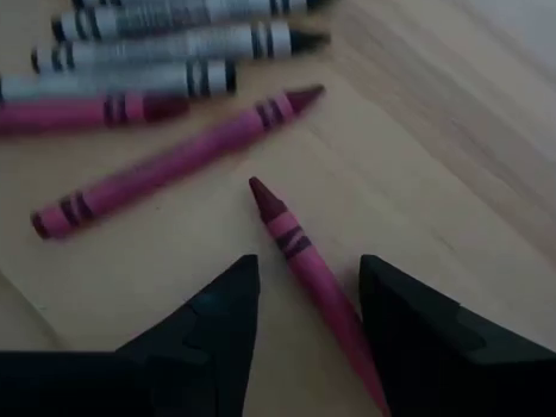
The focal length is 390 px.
For someone looking through this camera's viewfinder, is the grey crayon near (192, 79) on their left or right? left
Which direction, left or right as seen by the camera, moves the magenta crayon near (131, 184) horizontally farther from the purple-magenta crayon near (44, 117)? right
Which way, right or left, should you tell someone standing behind the camera and facing the same way to turn so the grey crayon near (192, 79) is straight ahead? left
Copying the photo's arrangement of the purple-magenta crayon near (44, 117) and the magenta crayon near (131, 184) onto a shelf, which side would the purple-magenta crayon near (44, 117) occupy, right or left? left
